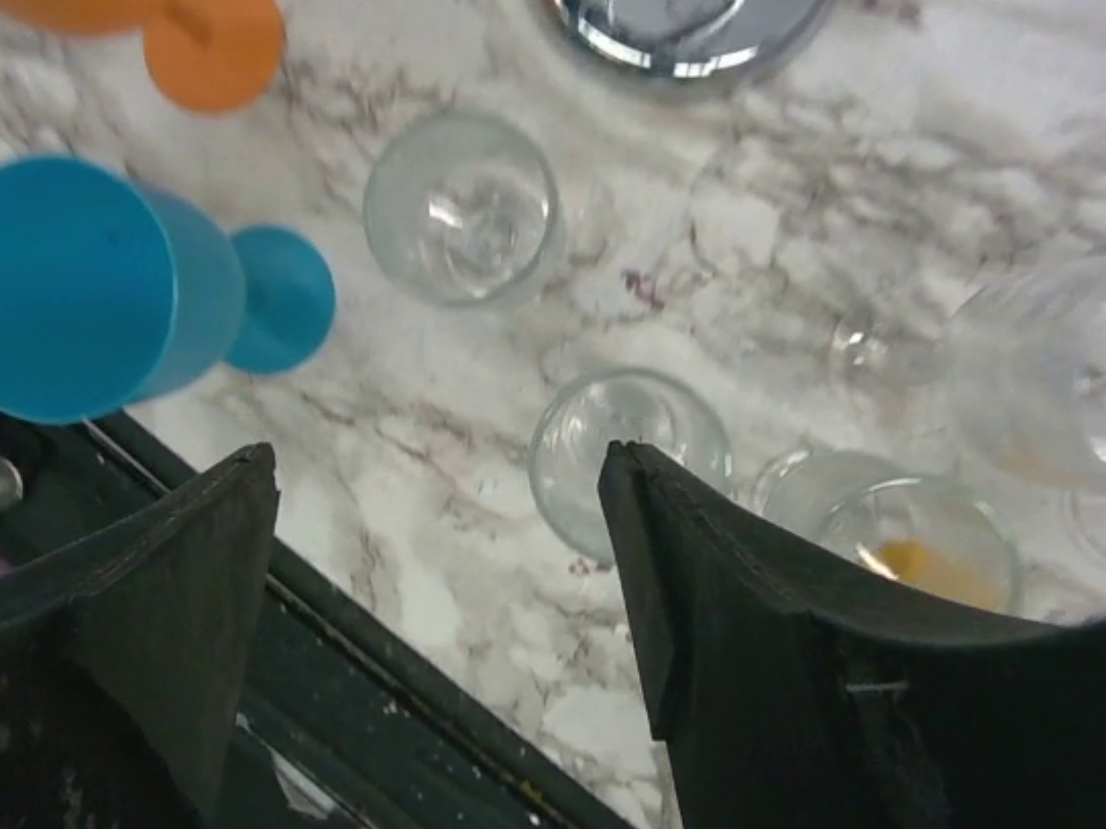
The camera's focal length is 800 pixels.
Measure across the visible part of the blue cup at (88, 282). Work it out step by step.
Actual span: about 7.8 cm
Endpoints: (35, 420), (128, 181)
Span in the image = sqrt((128 - 35)^2 + (420 - 181)^2) = 256 px
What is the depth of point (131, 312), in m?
0.30
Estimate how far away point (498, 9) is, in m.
0.38
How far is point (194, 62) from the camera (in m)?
0.40
